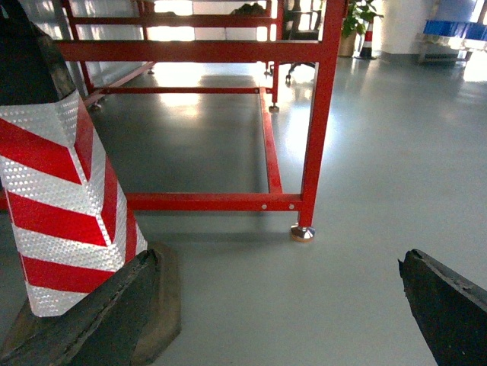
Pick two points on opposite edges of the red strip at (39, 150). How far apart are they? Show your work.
True size ≈ 5.5 cm
Edges: (32, 168), (45, 138)
Size in the image = sqrt((45 - 32)^2 + (168 - 138)^2) = 33 px
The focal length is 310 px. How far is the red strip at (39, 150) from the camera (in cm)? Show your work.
Distance = focal length * true size / size in the image = 310 * 5.5 / 33 = 51.7 cm
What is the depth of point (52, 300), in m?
0.604
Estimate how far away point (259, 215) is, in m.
1.073
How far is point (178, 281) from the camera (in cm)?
80.1
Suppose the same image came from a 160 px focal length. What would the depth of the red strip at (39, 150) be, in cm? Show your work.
Distance = focal length * true size / size in the image = 160 * 5.5 / 33 = 26.7 cm
